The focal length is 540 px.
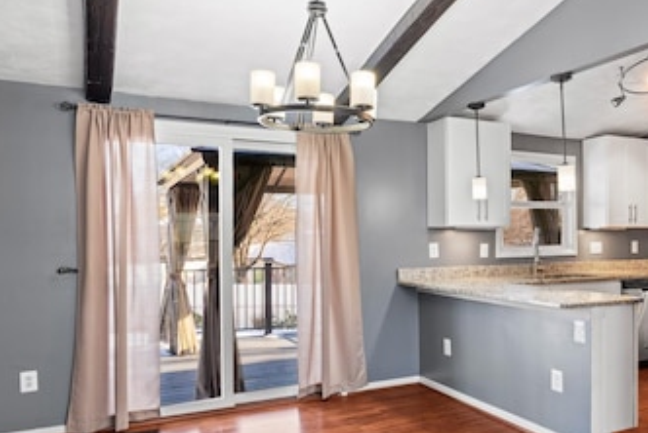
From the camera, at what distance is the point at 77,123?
3922mm

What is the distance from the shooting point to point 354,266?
4.48m

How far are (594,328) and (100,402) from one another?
325 cm

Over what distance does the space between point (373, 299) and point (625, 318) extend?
210 centimetres

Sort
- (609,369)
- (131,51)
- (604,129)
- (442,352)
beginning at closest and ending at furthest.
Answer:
(609,369) → (131,51) → (442,352) → (604,129)

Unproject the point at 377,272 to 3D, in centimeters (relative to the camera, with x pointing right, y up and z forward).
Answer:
(49, -49, 469)

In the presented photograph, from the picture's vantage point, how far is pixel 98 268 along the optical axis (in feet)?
12.7

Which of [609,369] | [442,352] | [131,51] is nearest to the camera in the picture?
[609,369]

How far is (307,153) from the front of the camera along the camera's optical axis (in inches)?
174

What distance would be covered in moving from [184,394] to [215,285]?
2.82 feet

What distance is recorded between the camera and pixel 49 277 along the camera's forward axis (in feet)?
12.9

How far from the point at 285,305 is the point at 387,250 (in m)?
0.98

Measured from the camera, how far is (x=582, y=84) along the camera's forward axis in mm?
4354

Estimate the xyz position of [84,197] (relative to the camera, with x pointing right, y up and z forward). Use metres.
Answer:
(-1.56, 0.12, 3.89)

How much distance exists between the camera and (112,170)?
3.95 m

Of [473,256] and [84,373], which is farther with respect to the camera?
[473,256]

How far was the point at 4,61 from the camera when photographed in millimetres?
3653

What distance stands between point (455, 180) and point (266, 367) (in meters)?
2.28

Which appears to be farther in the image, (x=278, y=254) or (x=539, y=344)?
(x=278, y=254)

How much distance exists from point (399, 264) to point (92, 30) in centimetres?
287

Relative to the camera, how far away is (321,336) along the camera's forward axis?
4.38 m

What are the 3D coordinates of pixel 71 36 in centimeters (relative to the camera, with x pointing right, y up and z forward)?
(-145, 105, 345)
